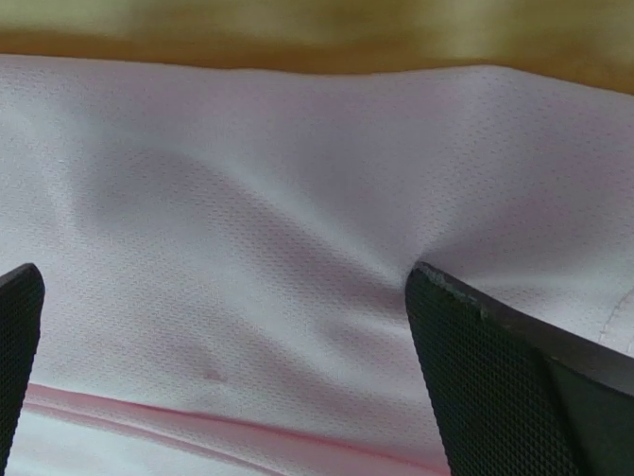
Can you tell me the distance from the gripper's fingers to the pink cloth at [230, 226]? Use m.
0.01
